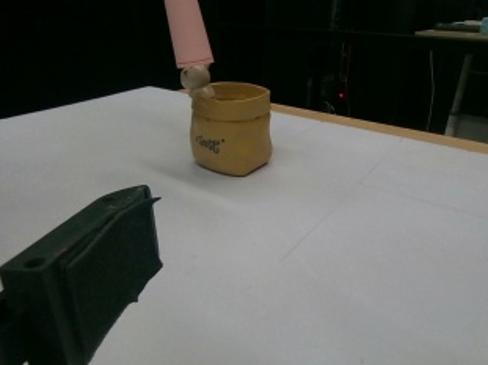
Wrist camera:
The camera sees the small tan cup near column 231, row 143 at a depth of 32.0cm.
The real width of the small tan cup near column 231, row 143 is roughly 7.7cm.
